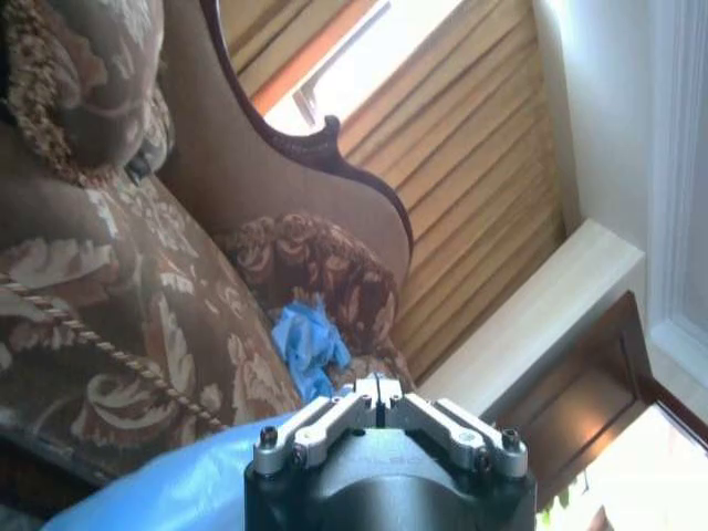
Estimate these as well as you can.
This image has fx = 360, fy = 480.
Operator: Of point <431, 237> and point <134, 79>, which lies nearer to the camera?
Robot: point <134, 79>
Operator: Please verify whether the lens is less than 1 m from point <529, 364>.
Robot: no
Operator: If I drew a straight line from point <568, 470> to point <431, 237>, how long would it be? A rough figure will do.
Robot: 1.7 m
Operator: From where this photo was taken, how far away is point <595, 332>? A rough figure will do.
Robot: 2.3 m
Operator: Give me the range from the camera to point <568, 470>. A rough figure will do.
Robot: 2.7 m
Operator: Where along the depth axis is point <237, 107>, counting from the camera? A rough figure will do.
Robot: 1.4 m
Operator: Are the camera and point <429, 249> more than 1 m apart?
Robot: yes
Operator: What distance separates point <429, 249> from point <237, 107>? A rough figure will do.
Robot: 1.8 m
